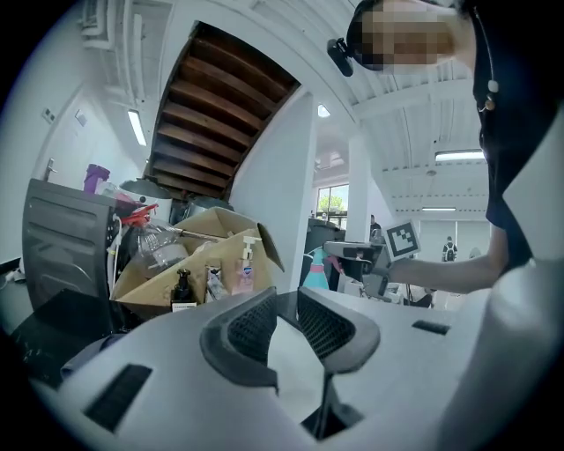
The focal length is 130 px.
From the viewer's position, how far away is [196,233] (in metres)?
0.588

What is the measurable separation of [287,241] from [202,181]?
1679 millimetres

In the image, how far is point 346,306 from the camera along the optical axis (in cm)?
6.9

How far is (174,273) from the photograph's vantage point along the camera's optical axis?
299 millimetres

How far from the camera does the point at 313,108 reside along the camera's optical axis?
3.462 ft

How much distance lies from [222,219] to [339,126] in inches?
72.76

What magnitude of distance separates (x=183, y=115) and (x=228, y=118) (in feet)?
1.704

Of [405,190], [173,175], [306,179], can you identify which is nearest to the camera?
[306,179]

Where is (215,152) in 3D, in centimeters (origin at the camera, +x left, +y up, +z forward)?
(89.2, 94.1, 151.1)

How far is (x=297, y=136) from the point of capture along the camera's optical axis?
1.147 meters

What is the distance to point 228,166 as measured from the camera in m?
1.821

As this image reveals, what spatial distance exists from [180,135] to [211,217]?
4.394 feet

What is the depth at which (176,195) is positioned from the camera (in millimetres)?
1738

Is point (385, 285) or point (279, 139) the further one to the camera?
point (279, 139)

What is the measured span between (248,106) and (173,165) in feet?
4.236

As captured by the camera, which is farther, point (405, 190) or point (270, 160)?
point (405, 190)

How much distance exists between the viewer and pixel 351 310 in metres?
0.065

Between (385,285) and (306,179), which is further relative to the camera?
(306,179)

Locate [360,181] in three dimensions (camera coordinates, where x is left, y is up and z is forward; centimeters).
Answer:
(-93.9, 51.7, 144.3)

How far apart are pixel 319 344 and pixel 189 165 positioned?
2239 millimetres

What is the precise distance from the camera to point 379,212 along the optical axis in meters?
4.123

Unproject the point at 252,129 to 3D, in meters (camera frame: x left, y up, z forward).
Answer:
(0.392, 1.196, 1.452)

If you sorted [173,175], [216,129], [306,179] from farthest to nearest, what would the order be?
[173,175] → [216,129] → [306,179]
